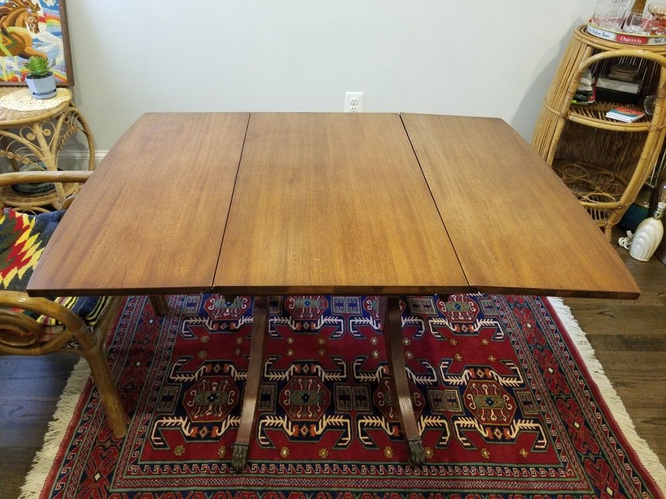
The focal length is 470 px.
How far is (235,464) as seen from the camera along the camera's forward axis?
135cm

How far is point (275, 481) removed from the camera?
1.34m

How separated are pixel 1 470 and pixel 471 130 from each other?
1.79 metres

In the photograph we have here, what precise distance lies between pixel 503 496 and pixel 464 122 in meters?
1.20

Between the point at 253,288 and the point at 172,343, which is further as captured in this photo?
the point at 172,343

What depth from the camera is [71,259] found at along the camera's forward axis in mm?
1001

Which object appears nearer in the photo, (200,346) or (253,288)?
(253,288)

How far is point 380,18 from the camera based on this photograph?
2.23 metres

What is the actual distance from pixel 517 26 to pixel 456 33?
287 mm

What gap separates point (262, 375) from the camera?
161 centimetres

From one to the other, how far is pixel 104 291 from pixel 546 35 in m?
2.29

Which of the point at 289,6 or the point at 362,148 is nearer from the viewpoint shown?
the point at 362,148

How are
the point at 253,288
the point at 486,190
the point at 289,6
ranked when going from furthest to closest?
the point at 289,6, the point at 486,190, the point at 253,288

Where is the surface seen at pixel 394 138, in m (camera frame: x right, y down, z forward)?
(0.20, -0.36, 1.52)

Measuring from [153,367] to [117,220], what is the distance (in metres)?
0.73

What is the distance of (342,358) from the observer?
1.69 metres

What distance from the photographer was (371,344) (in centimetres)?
174

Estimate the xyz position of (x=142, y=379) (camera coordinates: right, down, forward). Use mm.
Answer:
(-657, 450, 1603)

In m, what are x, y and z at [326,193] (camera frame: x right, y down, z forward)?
(-0.02, -0.15, 1.23)

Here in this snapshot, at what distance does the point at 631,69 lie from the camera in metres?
2.18

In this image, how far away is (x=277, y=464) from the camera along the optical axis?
4.54ft

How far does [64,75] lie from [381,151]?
173cm

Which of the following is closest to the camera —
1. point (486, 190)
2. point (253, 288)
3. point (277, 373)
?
point (253, 288)
